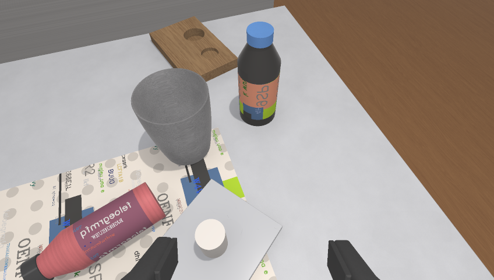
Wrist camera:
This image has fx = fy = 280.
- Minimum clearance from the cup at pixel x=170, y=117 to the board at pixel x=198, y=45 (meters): 0.07 m
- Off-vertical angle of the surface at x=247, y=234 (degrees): 90°
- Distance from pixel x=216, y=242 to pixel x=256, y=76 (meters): 0.19 m
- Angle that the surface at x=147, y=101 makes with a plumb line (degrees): 3°
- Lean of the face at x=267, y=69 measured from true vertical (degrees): 26°
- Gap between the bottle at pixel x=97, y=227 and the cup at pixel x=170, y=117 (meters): 0.04 m
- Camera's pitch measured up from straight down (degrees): 34°
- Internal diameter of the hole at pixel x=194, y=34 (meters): 0.04 m
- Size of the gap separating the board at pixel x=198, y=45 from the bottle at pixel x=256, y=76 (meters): 0.07 m
